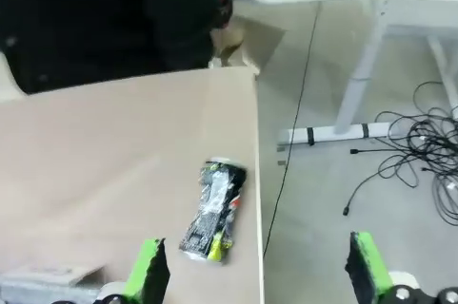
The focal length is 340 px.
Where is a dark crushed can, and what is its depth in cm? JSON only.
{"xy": [214, 212], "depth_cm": 35.4}
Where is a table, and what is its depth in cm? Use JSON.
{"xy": [90, 158], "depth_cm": 44.3}
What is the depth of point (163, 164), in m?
0.43
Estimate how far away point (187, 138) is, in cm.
43.9
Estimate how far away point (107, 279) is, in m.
0.38
